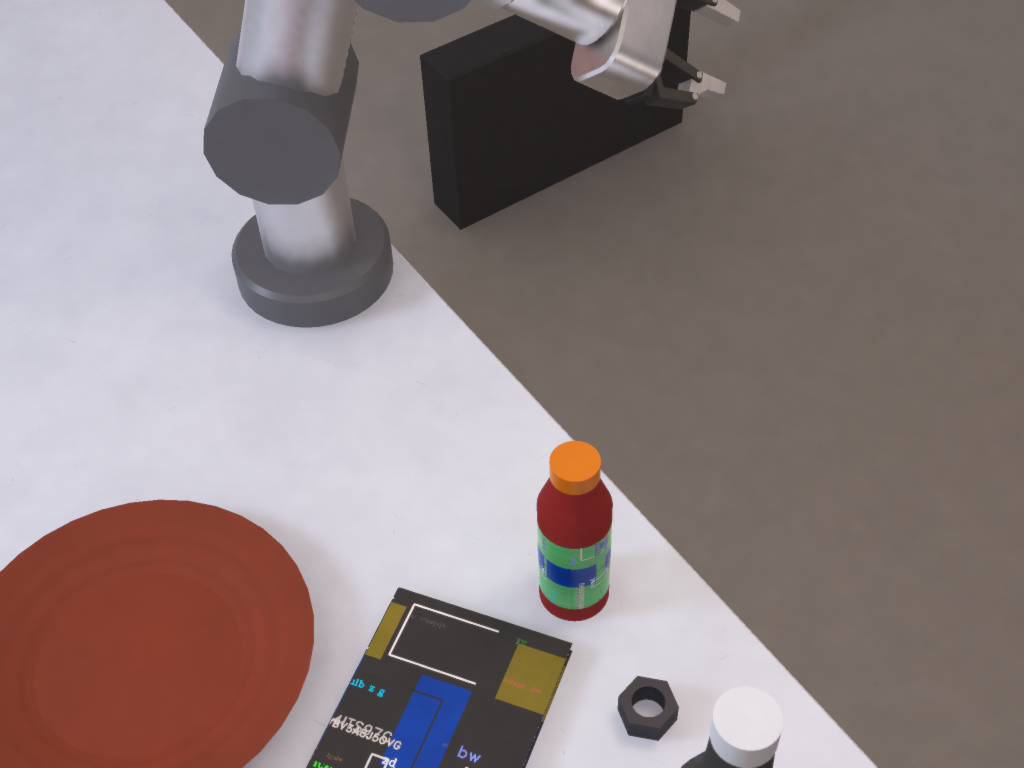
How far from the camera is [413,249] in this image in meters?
2.13

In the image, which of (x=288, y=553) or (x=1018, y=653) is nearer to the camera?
(x=288, y=553)

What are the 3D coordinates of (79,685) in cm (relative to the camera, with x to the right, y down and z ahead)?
(-27.3, 19.0, 86.1)

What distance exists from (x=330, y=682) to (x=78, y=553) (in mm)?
199

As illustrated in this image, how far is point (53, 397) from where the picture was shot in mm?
1024

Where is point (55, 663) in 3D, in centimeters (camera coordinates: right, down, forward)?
(-29.2, 17.9, 87.2)

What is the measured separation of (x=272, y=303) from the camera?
1.04 meters

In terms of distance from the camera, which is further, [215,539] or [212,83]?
[212,83]

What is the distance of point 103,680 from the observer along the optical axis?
0.86 m

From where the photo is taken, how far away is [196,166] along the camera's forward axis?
1.19m

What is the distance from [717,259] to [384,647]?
1.34 metres

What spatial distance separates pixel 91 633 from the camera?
885mm

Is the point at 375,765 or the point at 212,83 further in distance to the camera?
the point at 212,83

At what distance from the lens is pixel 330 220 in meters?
1.02

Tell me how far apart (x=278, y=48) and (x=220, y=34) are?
1.73 metres

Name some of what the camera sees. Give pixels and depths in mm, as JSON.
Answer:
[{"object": "plate", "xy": [150, 641], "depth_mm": 880}]

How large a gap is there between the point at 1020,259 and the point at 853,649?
0.76m

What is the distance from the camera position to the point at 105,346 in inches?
41.57
